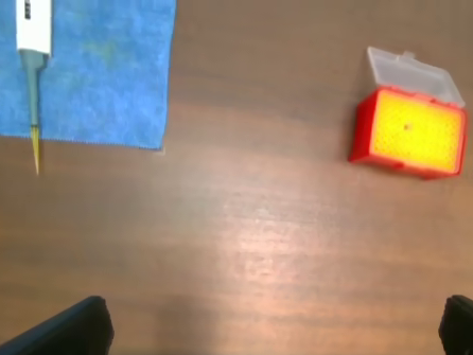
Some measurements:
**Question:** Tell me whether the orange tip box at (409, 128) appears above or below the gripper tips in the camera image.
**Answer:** Above.

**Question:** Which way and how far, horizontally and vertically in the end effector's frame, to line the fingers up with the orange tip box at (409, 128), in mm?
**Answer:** Right 148 mm, then down 42 mm.

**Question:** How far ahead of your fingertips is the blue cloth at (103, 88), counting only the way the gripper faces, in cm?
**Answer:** About 32.1 cm.

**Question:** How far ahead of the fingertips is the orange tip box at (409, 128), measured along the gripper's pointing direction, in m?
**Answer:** About 0.340 m.

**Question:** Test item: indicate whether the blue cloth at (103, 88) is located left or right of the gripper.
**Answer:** Left.

